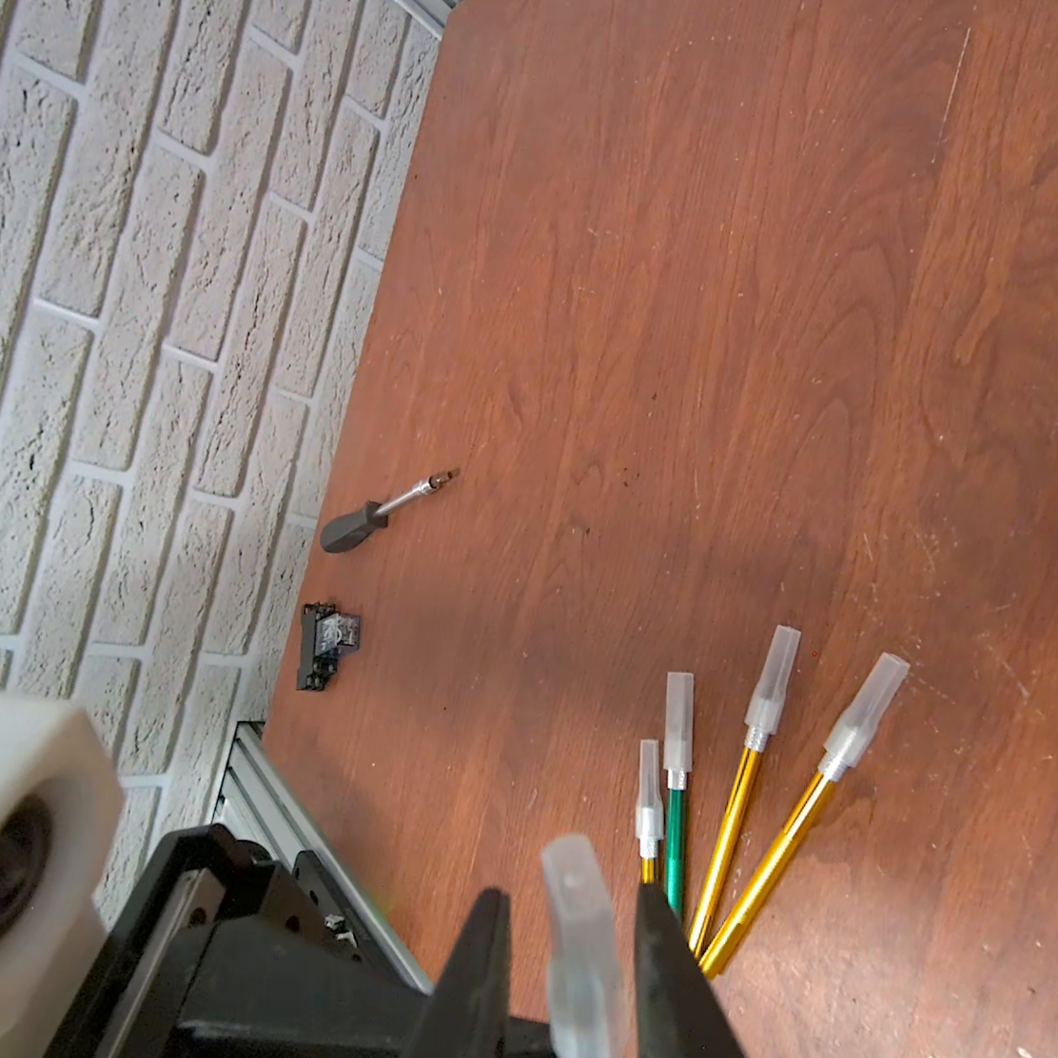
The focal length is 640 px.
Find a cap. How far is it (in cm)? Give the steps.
Pixel: (848, 739)
Opposite edges: (826, 777), (899, 659)
Apparent size = √((899 − 826)² + (777 − 659)²) = 139 px
Actual size ≈ 4.8 cm
Distance from the camera = focal length × actual size / apparent size = 640 × 4.8 / 139 = 22.1 cm
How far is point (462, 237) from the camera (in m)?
0.53
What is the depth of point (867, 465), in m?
0.25
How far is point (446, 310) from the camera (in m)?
0.52
